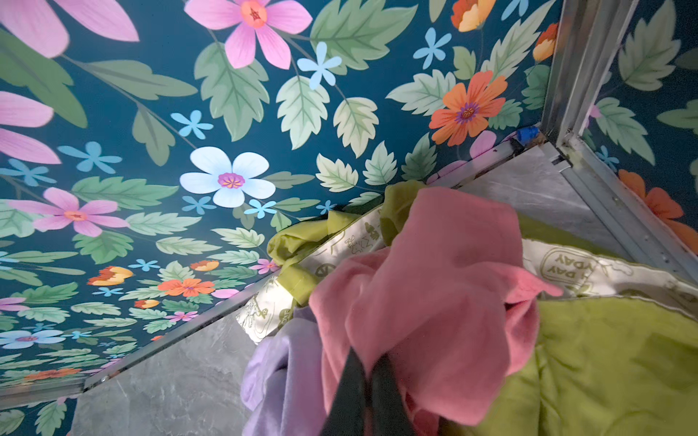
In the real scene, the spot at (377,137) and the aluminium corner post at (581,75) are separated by 20 cm, point to point.
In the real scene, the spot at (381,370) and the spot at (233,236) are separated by 32 cm, point to point.
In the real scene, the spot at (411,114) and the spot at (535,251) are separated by 18 cm, point to point.
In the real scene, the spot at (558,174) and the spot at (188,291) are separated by 58 cm, point to point.
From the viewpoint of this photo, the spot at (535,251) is 24 cm away.
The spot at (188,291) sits 43 cm from the camera.
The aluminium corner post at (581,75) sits 24 cm from the camera.
